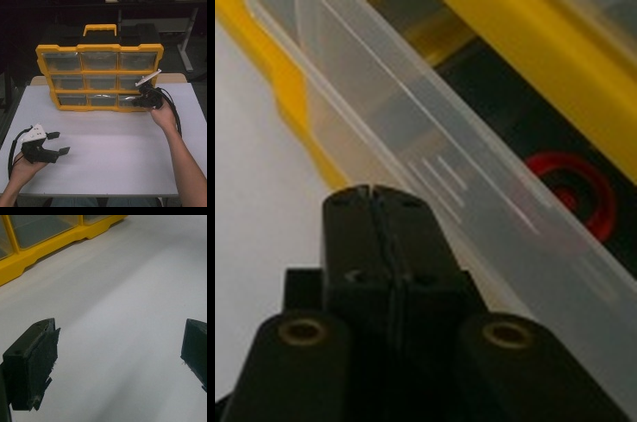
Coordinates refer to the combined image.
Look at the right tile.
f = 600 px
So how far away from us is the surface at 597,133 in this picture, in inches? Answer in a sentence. The surface at 597,133 lies at roughly 3.5 in from the camera.
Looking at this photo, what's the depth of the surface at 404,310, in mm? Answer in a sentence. The estimated depth of the surface at 404,310 from the camera is 80 mm.
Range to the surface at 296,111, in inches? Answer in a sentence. The distance from the camera to the surface at 296,111 is 7.2 in.
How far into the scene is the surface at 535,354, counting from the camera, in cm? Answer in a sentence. The surface at 535,354 sits 7.3 cm from the camera.
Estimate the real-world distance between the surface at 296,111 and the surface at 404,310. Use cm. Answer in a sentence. In the real scene, the surface at 296,111 and the surface at 404,310 are separated by 11.8 cm, point to point.
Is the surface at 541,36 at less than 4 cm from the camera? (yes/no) No
